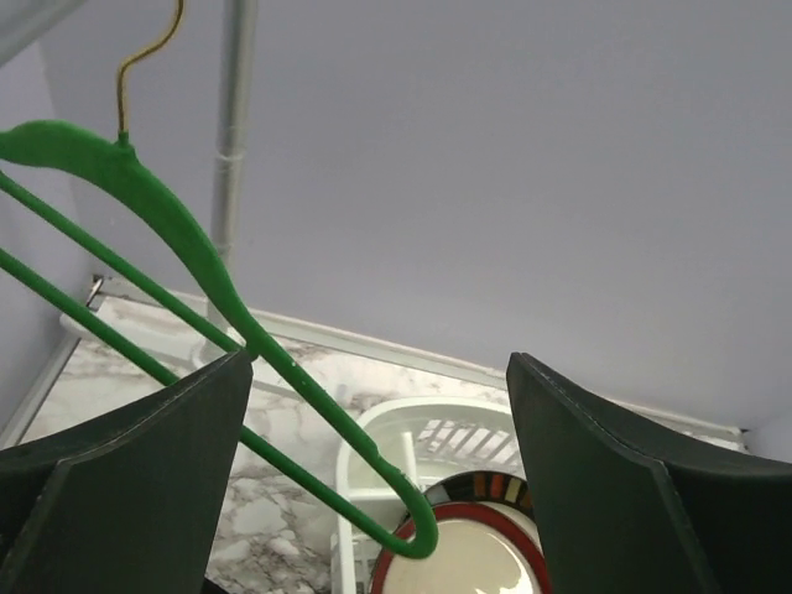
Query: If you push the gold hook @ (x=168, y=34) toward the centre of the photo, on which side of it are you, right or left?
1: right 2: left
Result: 2: left
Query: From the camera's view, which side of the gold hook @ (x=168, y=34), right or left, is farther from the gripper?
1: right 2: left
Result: 2: left
